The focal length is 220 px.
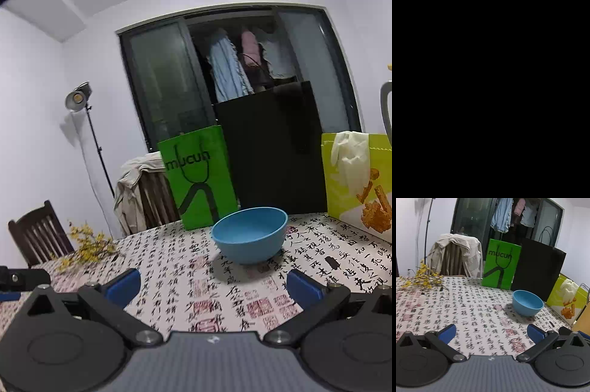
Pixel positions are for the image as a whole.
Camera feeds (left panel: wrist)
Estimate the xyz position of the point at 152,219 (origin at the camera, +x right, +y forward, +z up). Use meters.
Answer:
(-0.287, 1.452, -0.152)

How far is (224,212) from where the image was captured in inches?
25.51

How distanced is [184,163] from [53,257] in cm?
106.3

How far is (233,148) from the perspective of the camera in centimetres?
58.6

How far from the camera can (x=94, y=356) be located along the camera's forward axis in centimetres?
4.1

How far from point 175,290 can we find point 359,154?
1.443 ft

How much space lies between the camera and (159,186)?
1415 mm

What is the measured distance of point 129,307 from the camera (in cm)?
39.1

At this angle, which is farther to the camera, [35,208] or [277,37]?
[277,37]

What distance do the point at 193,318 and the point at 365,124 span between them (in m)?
2.803

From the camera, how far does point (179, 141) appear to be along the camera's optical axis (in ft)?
2.020

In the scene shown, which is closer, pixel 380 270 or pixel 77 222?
pixel 380 270

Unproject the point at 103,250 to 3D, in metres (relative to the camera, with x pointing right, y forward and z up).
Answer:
(-0.303, 0.672, -0.170)

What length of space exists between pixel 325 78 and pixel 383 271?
2.636m

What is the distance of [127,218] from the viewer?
55.52 inches

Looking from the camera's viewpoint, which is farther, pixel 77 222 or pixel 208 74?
pixel 208 74

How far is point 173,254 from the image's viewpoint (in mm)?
564
